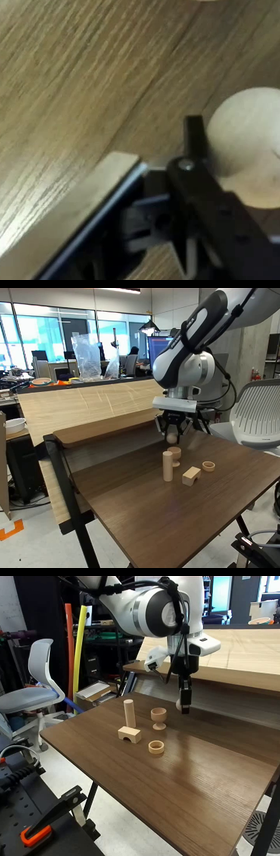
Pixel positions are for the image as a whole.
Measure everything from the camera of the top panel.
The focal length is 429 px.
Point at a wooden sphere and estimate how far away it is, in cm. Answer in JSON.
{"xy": [267, 151], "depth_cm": 13.9}
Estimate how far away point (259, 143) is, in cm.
14.0
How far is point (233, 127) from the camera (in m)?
0.144
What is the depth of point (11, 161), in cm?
22.1
